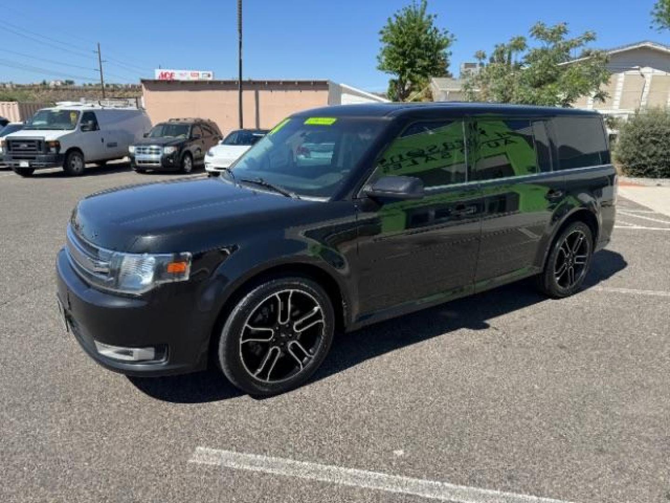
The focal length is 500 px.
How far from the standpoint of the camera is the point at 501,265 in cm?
417

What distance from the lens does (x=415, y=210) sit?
3441 mm

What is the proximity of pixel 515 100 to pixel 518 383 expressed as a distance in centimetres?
1500

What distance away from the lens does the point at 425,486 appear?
239cm

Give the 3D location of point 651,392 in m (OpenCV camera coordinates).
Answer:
(2.06, 0.92, 3.24)

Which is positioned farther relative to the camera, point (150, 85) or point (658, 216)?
point (150, 85)

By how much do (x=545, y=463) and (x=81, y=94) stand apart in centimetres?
8301

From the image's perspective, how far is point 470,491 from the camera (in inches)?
92.9

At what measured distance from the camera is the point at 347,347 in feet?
12.5

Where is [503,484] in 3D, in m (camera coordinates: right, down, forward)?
(0.81, 1.12, 2.40)

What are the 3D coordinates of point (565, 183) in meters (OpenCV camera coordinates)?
(2.11, -0.62, 4.54)

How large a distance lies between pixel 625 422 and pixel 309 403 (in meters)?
1.87

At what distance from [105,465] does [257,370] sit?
3.06 ft

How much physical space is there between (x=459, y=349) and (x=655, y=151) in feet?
47.0

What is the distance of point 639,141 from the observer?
14.8 meters

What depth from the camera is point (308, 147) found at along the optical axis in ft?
12.5

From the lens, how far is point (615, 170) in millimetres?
5352

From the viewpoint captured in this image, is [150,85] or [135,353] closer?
[135,353]

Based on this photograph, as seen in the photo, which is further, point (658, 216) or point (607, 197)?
point (658, 216)

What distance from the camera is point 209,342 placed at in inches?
111

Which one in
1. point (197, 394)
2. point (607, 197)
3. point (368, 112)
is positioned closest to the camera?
point (197, 394)

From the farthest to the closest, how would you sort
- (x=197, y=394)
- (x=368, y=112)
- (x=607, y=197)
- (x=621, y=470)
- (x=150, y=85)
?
(x=150, y=85) > (x=607, y=197) > (x=368, y=112) > (x=197, y=394) > (x=621, y=470)

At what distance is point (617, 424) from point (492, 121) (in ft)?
7.77
